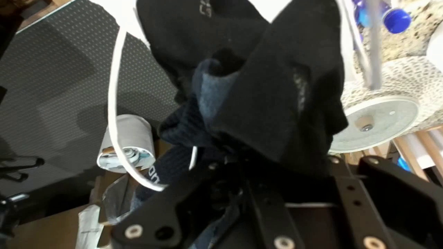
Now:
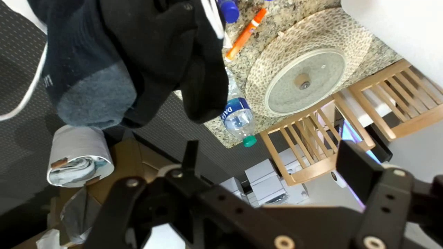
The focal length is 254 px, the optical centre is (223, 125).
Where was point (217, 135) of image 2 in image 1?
hidden
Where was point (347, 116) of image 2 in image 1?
[405, 156]
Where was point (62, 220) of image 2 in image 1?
[103, 200]
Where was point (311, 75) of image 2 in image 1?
[376, 117]
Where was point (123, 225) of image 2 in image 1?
on the gripper
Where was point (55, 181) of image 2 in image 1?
[103, 164]
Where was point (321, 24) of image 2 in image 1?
[399, 70]
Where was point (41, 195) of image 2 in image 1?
[89, 172]
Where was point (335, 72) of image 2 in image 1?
[404, 118]
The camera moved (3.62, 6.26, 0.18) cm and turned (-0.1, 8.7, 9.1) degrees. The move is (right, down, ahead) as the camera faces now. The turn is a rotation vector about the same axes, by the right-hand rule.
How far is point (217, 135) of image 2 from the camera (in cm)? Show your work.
In image 1: hidden, so can't triangulate
Depth ≈ 74.7 cm
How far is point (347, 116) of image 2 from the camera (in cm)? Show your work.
In image 1: (405, 156)
Lens distortion: small
Corrected for the turn = (405, 156) rotated by (0.1, -8.7, -9.1) degrees = (354, 129)
Shift in y = 129 − 116 = 13 px
Pixels from centre = 129 − 125 = 4 px
Depth = (focal length × move down − pixels from centre × move ahead) ÷ shift = (254 × 6.26 − 4 × 0.18) ÷ 13 = (1590.04 − 0.72) ÷ 13 = 1589.32 ÷ 13 = 122.3 cm
